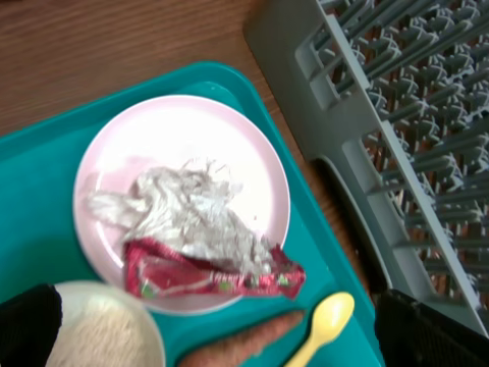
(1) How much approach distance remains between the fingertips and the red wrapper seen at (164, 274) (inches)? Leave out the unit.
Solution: 4.9
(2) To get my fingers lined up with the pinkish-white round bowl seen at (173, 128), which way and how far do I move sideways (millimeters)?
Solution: 41 to the left
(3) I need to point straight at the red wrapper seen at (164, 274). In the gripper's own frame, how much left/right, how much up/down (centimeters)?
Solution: 4.1 to the left / 10.0 down
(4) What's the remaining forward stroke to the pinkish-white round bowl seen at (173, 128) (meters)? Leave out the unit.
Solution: 0.220
